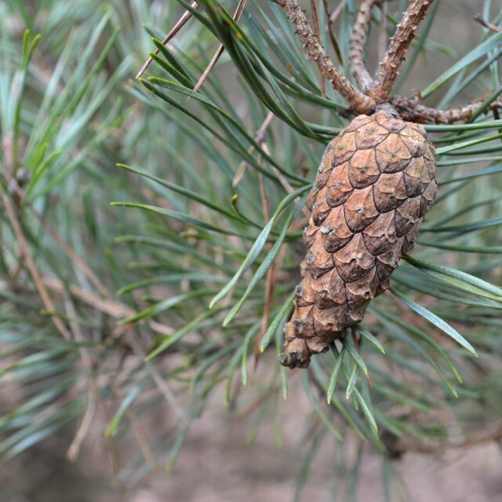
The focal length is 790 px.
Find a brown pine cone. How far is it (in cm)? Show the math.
Position in the image: (357, 225)
Opposite edges: (301, 367), (400, 119)
Size in the image = sqrt((400 - 301)^2 + (367 - 119)^2) = 267 px
Actual size ≈ 5.2 cm
Depth = focal length * actual size / size in the image = 790 * 5.2 / 267 = 15.4 cm
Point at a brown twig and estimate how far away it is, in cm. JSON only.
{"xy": [24, 247], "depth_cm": 22.8}
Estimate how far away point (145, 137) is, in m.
0.309
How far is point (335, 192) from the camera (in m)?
0.153
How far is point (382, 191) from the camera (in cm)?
14.9
